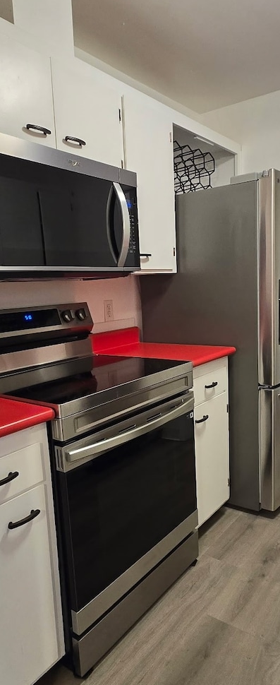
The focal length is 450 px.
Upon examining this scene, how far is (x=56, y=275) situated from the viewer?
5.37ft

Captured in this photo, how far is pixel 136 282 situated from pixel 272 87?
1.63 meters

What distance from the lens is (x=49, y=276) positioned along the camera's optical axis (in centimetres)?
162

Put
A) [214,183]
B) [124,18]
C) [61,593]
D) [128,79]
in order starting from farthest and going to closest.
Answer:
[214,183]
[128,79]
[124,18]
[61,593]

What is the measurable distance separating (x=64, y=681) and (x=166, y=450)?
81 centimetres

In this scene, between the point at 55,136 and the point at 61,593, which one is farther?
the point at 55,136

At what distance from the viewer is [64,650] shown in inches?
53.6

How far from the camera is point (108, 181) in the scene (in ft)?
5.88

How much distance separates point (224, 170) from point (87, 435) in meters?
2.64

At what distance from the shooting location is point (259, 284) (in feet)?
7.09

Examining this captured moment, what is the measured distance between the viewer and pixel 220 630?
1.59m

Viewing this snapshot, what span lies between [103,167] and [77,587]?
4.83ft

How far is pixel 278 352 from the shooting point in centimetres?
222

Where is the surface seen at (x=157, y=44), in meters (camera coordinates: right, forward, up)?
(0.09, 2.39, 1.52)

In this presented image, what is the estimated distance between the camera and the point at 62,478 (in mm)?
1265

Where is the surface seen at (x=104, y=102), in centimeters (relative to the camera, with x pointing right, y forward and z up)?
(-15, 187, 97)

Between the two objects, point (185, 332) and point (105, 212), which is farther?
point (185, 332)

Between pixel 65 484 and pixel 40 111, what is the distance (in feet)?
4.12

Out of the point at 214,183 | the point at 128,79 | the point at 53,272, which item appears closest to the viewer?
the point at 53,272

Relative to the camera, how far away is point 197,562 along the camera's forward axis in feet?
6.51

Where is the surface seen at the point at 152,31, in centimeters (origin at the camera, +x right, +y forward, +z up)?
(6, 227, 151)

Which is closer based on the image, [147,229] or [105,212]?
[105,212]

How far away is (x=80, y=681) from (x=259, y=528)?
1171mm
